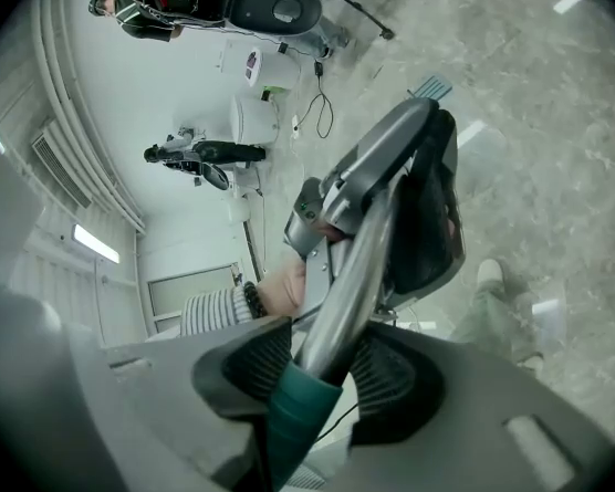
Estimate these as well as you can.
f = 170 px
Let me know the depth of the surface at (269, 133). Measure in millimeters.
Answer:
~1669 mm
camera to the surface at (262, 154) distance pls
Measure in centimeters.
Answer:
~207.0 cm
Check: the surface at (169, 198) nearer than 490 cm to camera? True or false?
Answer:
true
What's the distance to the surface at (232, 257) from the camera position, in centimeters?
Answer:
~375.0 cm
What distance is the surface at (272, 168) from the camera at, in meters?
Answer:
~1.992 m
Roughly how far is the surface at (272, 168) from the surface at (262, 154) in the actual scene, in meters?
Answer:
~0.325 m
